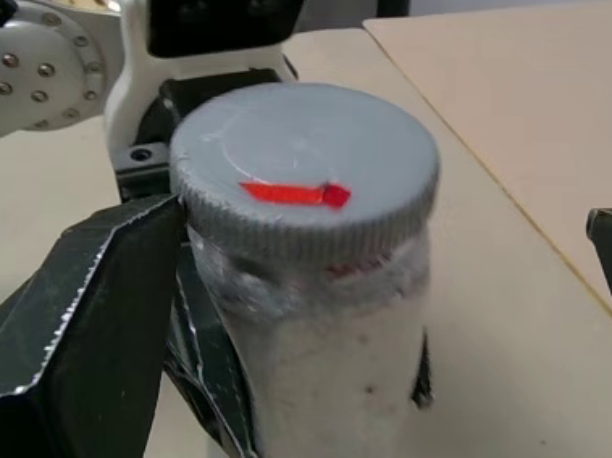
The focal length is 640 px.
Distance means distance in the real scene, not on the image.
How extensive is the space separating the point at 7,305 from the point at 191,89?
11.7cm

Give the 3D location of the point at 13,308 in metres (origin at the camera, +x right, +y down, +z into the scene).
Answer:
(-0.029, 0.008, 0.068)

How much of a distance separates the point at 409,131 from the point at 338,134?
13mm

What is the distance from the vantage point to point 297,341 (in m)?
0.106

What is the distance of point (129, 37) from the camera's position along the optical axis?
16.6 centimetres

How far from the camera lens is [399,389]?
0.124 metres

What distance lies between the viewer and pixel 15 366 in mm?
61

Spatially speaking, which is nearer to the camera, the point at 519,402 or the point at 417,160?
the point at 417,160

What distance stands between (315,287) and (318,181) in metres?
0.017

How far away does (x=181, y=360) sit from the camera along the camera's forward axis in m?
0.126

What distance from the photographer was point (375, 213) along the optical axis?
97mm

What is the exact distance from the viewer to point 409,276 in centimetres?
10.8

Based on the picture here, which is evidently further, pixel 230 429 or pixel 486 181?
pixel 486 181

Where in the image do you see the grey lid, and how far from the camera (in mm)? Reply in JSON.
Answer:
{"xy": [306, 173], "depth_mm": 105}

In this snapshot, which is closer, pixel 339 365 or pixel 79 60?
pixel 339 365

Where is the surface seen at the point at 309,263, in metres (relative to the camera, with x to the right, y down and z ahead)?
(0.001, 0.005, 0.098)

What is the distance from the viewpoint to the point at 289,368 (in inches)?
4.34
